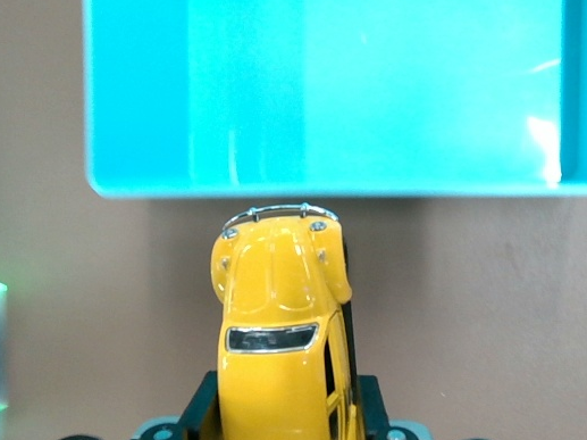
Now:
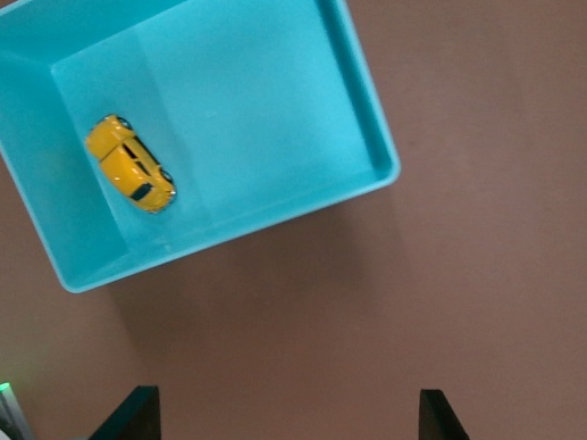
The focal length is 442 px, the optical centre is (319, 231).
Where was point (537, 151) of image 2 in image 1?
out of view
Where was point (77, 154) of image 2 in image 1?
[175, 33]
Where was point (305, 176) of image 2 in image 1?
[456, 158]
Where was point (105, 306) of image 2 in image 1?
[133, 234]
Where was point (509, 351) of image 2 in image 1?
out of view
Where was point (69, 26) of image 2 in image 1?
out of view
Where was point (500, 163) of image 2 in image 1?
out of view
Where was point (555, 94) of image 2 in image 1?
out of view
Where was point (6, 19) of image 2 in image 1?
out of view
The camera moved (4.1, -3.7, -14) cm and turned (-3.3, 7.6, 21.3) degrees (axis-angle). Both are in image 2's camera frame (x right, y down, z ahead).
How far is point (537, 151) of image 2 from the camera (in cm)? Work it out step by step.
Same point in image 1: out of view, so can't triangulate
Depth: about 42.4 cm
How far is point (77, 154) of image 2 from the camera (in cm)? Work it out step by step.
Same point in image 1: (175, 33)
Lens distortion: small
With the camera's turn undone = (175, 33) rotated by (3.3, -7.6, -21.3) degrees = (29, 72)
Disparity in y = 72 - 154 = -82 px
Pixels from centre = 72 - 231 = -159 px
Depth = (focal length * move down - pixels from centre * move ahead) / disparity = (442 * (-3.7) - (-159) * (-14)) / (-82) = (-1635.4 - 2226) / (-82) = -3861.4 / (-82) = 47.1 cm
